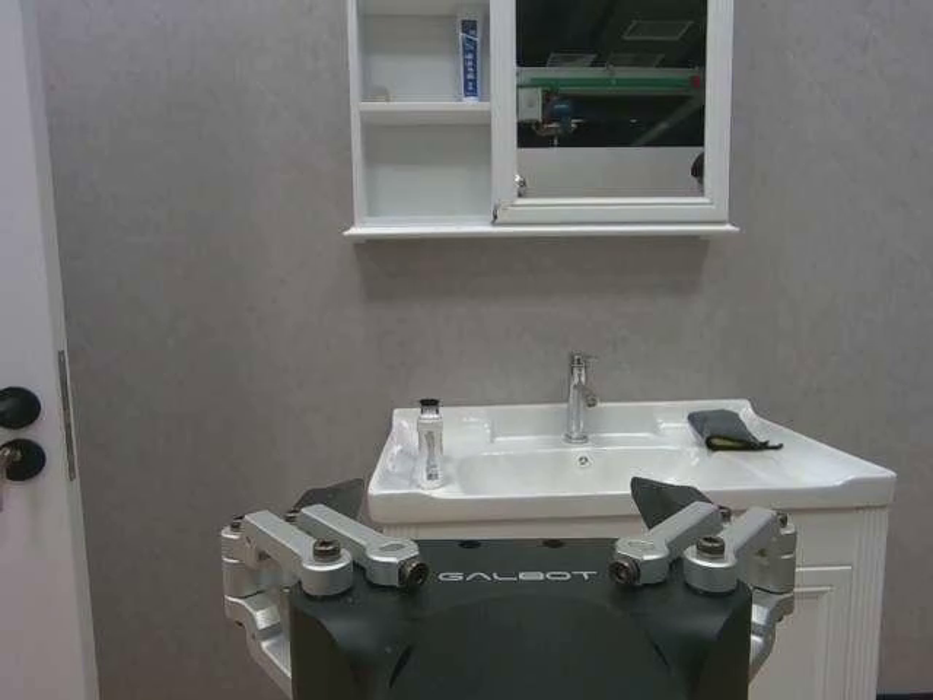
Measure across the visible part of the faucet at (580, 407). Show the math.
True size ≈ 19.0 cm
Edges: (579, 442), (584, 355)
Size in the image = √((584 - 579)² + (442 - 355)²) = 87 px
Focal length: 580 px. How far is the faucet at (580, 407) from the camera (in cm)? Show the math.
Depth = focal length · true size / size in the image = 580 · 19.0 / 87 = 126.7 cm
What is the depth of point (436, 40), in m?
1.18
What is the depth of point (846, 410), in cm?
132.6
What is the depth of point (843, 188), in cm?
126.6
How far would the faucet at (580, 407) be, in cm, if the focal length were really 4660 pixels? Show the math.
Depth = focal length · true size / size in the image = 4660 · 19.0 / 87 = 1017.7 cm
